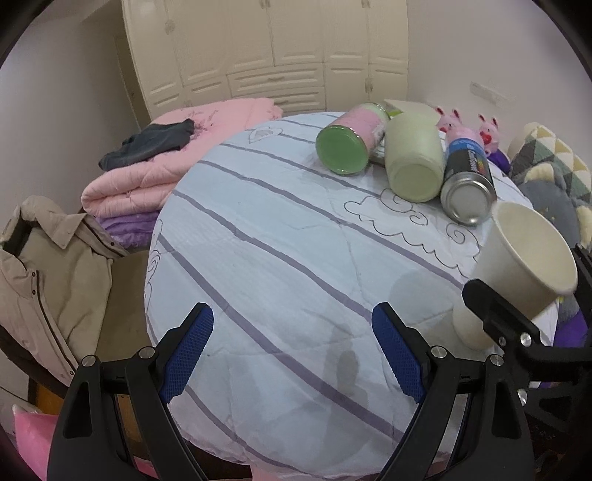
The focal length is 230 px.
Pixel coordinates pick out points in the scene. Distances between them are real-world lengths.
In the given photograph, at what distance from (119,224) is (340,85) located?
6.128 ft

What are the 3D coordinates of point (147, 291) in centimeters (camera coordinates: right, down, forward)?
(-13.5, 4.5, 18.1)

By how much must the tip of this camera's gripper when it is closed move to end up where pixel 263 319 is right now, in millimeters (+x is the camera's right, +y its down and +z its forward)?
(-18, 17, 19)

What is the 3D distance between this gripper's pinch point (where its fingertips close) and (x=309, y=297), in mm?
30

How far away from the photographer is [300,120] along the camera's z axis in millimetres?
395

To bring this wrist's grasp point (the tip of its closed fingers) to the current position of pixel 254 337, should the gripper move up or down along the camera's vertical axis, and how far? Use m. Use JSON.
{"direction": "down", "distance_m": 0.028}

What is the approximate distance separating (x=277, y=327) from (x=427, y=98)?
2007 millimetres

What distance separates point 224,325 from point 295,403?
72mm

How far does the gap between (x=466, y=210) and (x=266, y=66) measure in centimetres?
188.2

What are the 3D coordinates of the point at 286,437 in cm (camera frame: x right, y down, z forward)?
(-0.3, 11.3, 9.7)

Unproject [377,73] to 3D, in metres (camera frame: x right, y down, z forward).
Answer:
(0.736, -1.442, 1.447)

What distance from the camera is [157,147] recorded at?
747 millimetres

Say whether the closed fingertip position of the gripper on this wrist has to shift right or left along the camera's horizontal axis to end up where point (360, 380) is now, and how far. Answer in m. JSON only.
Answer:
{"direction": "right", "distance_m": 0.042}

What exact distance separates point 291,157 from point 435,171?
189mm

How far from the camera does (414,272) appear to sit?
0.16 meters

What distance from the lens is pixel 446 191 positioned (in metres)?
0.18

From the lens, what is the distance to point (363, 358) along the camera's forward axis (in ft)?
0.40

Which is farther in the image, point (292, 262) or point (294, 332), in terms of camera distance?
point (292, 262)

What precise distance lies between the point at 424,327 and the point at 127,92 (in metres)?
3.92

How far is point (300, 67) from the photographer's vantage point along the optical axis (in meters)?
1.43

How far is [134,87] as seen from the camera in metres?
2.14

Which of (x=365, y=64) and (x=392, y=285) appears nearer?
(x=392, y=285)

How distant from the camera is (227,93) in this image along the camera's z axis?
155.0 cm

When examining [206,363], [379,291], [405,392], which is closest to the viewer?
[405,392]

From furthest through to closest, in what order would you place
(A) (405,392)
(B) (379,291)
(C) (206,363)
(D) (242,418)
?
1. (B) (379,291)
2. (C) (206,363)
3. (D) (242,418)
4. (A) (405,392)

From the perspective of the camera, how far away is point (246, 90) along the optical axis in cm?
155.4

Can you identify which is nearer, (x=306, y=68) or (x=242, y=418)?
(x=242, y=418)
